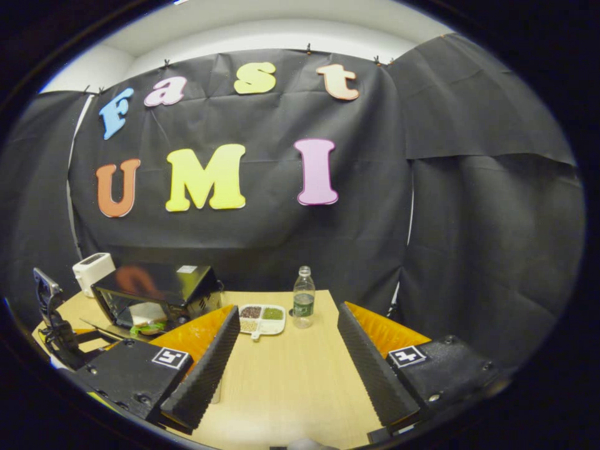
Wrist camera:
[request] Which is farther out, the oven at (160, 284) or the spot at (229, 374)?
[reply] the oven at (160, 284)
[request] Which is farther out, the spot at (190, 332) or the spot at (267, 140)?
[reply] the spot at (267, 140)
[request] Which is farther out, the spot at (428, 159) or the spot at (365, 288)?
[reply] the spot at (365, 288)
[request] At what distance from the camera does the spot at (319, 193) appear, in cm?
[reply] around 79.4 cm
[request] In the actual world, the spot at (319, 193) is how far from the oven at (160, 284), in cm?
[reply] around 66.5 cm
